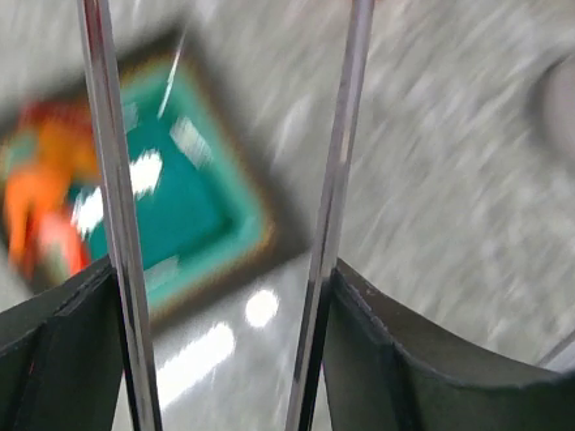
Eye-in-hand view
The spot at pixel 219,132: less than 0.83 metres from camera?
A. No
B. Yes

B

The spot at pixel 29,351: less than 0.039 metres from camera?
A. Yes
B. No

B

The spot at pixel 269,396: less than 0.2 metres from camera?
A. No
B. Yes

A

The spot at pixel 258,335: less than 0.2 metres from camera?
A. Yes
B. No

B

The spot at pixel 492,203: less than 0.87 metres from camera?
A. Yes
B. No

A

